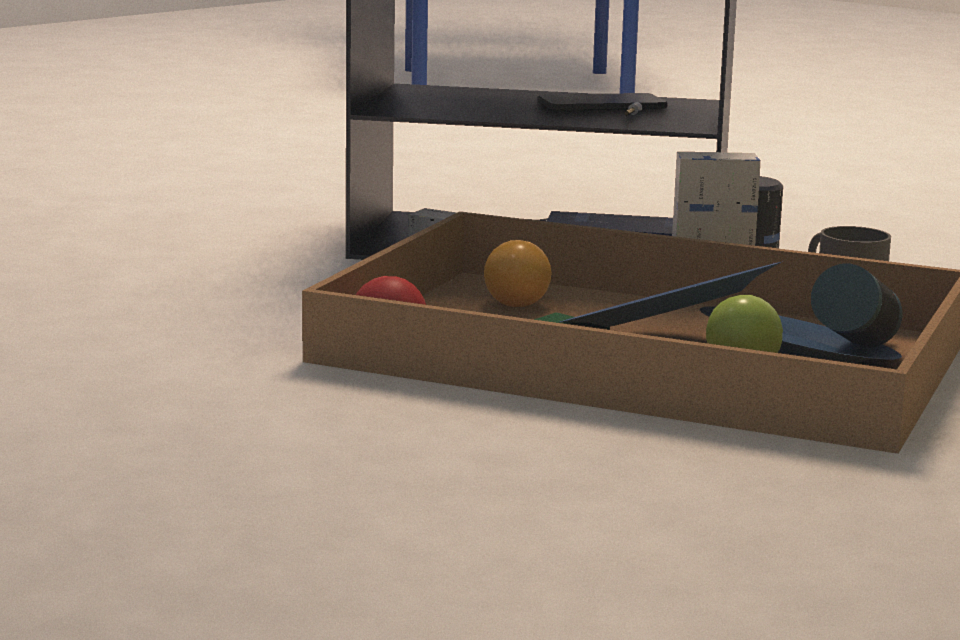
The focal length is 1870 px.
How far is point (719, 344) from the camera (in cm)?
175.2
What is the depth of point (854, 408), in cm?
167.7
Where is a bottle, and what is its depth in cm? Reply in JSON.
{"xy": [856, 305], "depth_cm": 184.3}
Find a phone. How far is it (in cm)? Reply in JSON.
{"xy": [600, 101], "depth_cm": 232.9}
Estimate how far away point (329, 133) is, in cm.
308.3
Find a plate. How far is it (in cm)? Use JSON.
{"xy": [672, 299], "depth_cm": 180.9}
